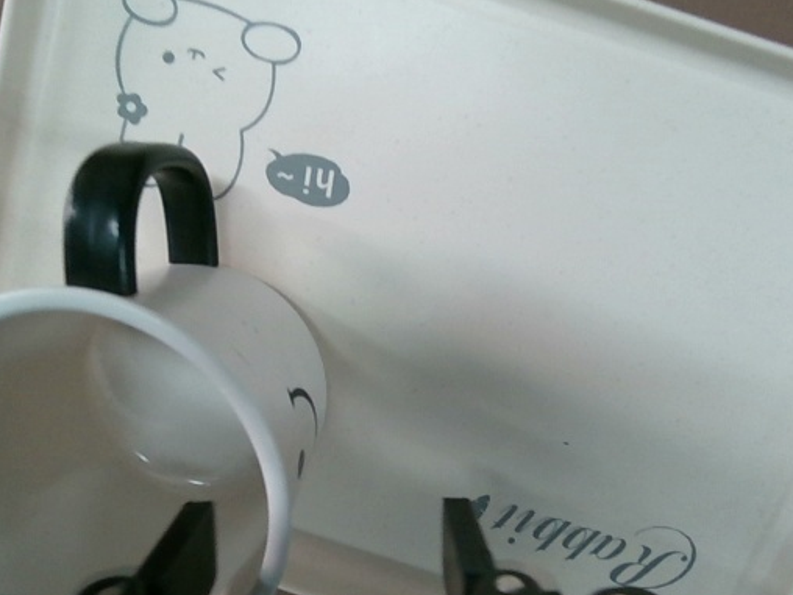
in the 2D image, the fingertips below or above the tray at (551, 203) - Below.
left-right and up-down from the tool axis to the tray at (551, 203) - Right by 70mm and up by 90mm.
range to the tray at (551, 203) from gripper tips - 122mm.
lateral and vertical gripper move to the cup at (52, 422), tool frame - Left by 87mm and up by 23mm.
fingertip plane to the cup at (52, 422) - 23mm.
